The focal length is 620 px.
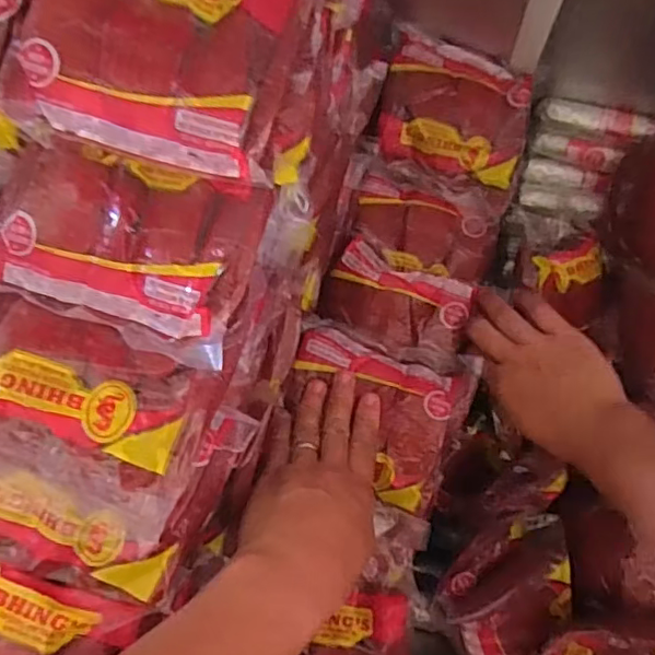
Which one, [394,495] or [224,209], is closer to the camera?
[224,209]

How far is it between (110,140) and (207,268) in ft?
0.255

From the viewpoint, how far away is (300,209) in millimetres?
358

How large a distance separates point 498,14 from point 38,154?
39.6 cm

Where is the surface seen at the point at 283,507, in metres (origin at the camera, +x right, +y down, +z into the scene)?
(-0.024, 0.100, 0.344)

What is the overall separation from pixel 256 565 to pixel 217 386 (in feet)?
0.305

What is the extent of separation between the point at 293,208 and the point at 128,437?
15.4cm

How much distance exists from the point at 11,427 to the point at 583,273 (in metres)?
0.449

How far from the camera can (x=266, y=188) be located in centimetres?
31.4

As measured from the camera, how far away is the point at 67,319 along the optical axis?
0.316 m

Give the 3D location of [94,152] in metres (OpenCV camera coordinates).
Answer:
(-0.113, -0.085, 0.310)

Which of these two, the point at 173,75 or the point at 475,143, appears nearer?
the point at 173,75

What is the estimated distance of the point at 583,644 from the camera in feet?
1.537

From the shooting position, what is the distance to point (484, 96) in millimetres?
505

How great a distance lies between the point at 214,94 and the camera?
0.300 m

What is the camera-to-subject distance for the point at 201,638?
0.278m

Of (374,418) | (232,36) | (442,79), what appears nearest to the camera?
(232,36)

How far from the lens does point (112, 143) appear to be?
0.309m

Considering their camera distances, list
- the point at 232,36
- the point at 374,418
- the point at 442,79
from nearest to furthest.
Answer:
the point at 232,36, the point at 374,418, the point at 442,79

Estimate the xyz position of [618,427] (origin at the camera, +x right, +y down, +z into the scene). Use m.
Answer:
(0.176, 0.060, 0.369)

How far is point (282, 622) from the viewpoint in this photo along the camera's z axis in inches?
11.74

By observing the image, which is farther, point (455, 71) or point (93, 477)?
point (455, 71)

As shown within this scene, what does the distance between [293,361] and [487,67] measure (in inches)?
11.76
